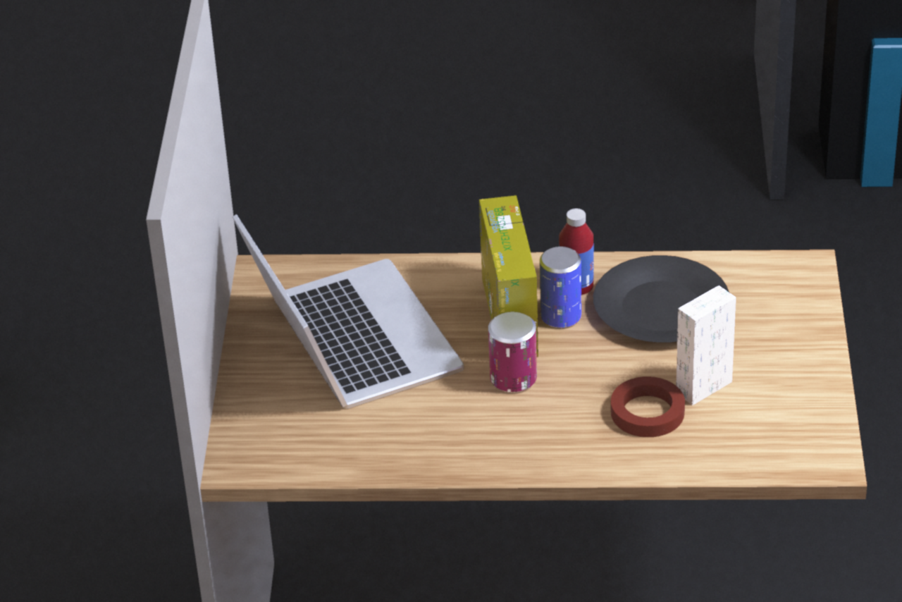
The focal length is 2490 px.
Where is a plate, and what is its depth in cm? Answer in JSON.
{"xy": [651, 295], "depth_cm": 407.7}
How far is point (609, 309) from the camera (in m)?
4.041
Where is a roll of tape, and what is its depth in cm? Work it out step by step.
Location: (647, 424)
Edge pixels: (611, 407), (684, 407)
Size in pixels = 684 - 611 = 73 px
Physical size ≈ 11.3 cm
Distance from the camera = focal length · physical size / size in pixels = 2490 · 11.3 / 73 = 385.4 cm
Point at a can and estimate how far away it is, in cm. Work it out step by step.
Location: (560, 287)
Edge pixels: (560, 247), (560, 328)
Size in pixels = 328 - 247 = 81 px
Physical size ≈ 13.4 cm
Distance from the camera = focal length · physical size / size in pixels = 2490 · 13.4 / 81 = 411.9 cm
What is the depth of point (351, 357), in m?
3.972
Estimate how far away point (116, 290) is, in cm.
533.9
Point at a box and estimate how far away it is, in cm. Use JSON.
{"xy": [705, 344], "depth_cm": 381.2}
